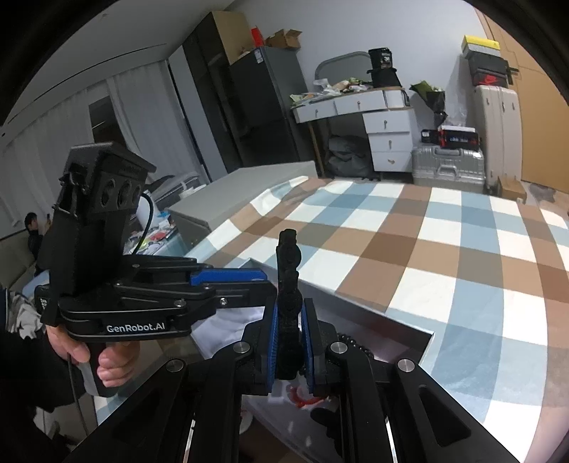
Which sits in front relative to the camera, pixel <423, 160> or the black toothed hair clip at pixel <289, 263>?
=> black toothed hair clip at pixel <289, 263>
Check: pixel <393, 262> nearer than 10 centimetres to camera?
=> no
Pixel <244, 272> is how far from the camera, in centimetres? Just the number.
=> 16.9
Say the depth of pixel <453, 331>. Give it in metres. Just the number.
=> 0.147
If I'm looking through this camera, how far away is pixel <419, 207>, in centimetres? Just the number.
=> 33.1
